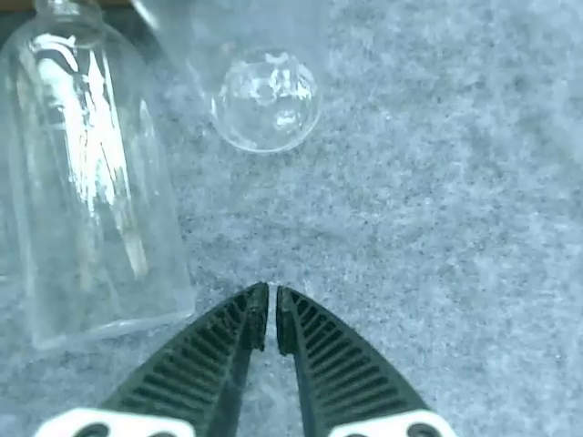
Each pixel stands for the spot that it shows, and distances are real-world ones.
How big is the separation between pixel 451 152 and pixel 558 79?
0.154 ft

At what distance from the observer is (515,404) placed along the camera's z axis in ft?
0.426

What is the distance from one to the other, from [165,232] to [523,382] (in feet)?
0.412

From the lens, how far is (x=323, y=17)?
14.9 cm

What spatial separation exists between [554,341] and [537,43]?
0.103m

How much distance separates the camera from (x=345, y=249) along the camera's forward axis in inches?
5.40

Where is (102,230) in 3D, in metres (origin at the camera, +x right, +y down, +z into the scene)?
(-0.066, 0.004, 0.136)

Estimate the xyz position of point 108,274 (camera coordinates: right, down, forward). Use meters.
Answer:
(-0.063, 0.018, 0.135)

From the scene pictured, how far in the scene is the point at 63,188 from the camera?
0.447 ft

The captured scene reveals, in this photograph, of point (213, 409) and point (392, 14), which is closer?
point (213, 409)

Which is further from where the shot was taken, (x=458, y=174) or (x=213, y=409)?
(x=458, y=174)

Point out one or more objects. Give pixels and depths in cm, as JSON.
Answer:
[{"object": "separate bottle", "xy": [266, 99], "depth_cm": 14.5}]

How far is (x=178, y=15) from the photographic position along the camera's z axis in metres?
0.150

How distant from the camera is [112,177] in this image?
13.7 centimetres

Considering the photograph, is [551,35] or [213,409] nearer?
[213,409]

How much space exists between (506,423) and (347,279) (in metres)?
0.066

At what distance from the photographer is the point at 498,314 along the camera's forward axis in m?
0.134

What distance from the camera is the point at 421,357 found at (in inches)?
5.20
